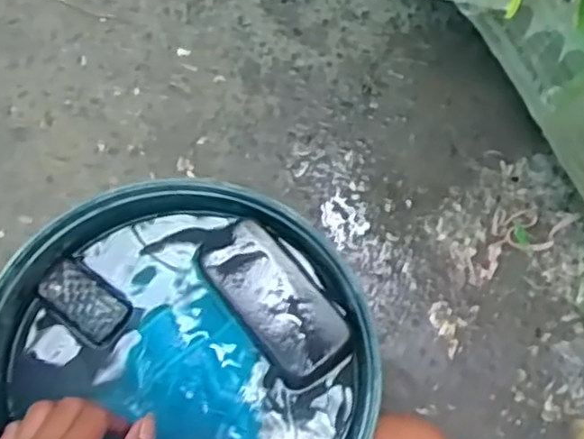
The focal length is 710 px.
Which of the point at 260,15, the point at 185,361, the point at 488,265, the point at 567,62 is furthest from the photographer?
the point at 260,15

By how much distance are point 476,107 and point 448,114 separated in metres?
0.04

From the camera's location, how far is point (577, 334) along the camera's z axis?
2.871 feet

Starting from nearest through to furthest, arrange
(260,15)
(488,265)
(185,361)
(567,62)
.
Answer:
(185,361)
(567,62)
(488,265)
(260,15)

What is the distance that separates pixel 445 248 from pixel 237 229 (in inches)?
15.46

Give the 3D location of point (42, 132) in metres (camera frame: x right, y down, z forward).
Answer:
(-0.320, -0.112, 0.919)

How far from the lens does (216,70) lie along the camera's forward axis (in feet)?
3.17

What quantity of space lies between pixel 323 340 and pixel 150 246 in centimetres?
16.3

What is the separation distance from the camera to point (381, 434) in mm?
617

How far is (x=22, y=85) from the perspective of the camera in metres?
0.95

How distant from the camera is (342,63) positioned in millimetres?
971

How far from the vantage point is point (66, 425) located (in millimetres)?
494

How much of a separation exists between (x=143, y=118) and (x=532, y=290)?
0.55m

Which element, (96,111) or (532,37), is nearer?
(532,37)

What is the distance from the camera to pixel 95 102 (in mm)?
946

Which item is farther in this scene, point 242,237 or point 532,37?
point 532,37

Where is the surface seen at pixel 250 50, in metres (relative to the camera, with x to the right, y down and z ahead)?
(-0.057, -0.230, 0.979)

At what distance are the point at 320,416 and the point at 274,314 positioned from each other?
4.60 inches

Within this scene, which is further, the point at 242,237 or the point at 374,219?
the point at 374,219

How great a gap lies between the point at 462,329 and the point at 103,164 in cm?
50.6

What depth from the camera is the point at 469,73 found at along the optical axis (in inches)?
37.99

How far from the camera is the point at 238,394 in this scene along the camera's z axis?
22.96 inches

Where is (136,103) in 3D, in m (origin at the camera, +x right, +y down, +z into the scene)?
(-0.207, -0.154, 0.951)
